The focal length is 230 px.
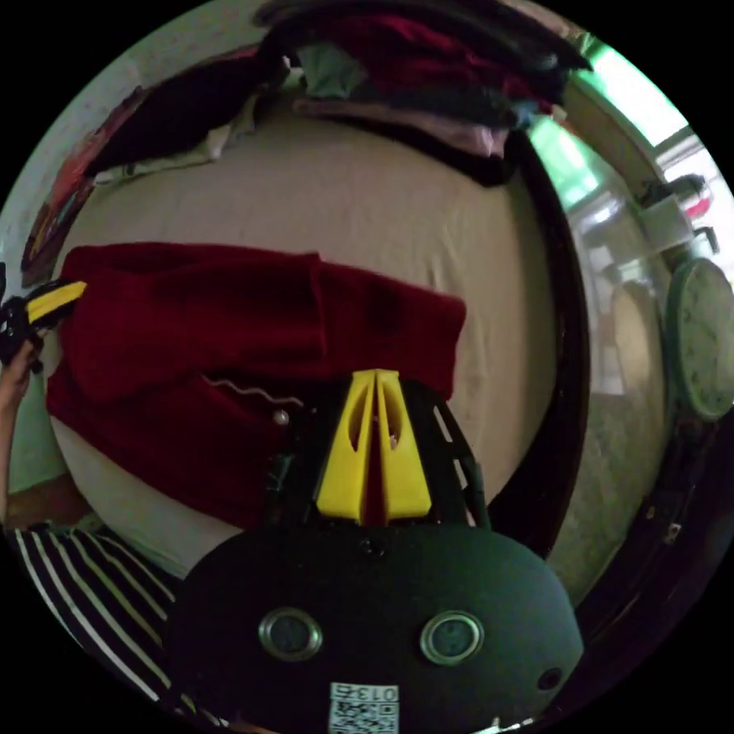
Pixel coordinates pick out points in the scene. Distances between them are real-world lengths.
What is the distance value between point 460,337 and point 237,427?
0.786 ft

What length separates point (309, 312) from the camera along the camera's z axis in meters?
0.202

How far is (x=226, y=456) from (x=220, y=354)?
98 millimetres

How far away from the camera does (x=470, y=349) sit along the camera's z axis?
22.8 centimetres

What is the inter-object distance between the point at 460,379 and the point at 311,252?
0.204m

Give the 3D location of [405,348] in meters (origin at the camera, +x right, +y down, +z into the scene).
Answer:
(0.036, -0.018, 0.213)

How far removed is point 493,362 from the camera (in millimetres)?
229

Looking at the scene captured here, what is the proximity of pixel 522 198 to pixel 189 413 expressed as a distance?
0.526 m

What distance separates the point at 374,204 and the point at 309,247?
9.4cm

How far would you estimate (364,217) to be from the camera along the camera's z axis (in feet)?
0.749

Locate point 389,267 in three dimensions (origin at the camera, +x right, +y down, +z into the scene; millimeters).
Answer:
(23, -104, 226)

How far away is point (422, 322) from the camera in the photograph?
0.214 m

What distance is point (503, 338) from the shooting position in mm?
233

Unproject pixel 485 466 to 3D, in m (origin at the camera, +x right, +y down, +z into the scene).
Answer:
(0.135, 0.112, 0.223)

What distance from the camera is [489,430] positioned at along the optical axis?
8.85 inches

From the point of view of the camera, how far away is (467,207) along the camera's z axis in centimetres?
24.0

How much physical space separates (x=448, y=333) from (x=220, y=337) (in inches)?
8.70

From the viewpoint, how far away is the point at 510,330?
23.4cm
